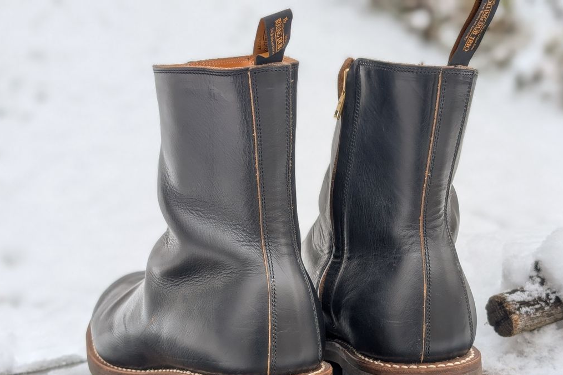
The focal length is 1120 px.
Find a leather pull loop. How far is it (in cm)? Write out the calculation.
Position in the image: (272, 37)
Edge pixels: (261, 64), (287, 9)
Size in pixels = √((287 - 261)² + (64 - 9)²) = 61 px
Physical size ≈ 3.8 cm
Depth = focal length · physical size / size in pixels = 1120 · 3.8 / 61 = 69.8 cm
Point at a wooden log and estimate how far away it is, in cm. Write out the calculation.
Position in the image: (524, 308)
Edge pixels: (488, 318), (561, 300)
Size in pixels = √((561 - 488)² + (318 - 300)²) = 75 px
Physical size ≈ 6.1 cm
Depth = focal length · physical size / size in pixels = 1120 · 6.1 / 75 = 91.1 cm
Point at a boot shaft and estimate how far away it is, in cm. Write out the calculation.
Position in the image: (228, 155)
Edge pixels: (214, 63), (240, 256)
Size in pixels = √((240 - 214)² + (256 - 63)²) = 195 px
Physical size ≈ 12.6 cm
Depth = focal length · physical size / size in pixels = 1120 · 12.6 / 195 = 72.4 cm
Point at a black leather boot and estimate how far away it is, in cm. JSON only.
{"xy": [224, 257], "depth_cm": 73.0}
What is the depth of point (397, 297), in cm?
76.6
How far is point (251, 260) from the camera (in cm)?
72.4
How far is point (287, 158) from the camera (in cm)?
72.4
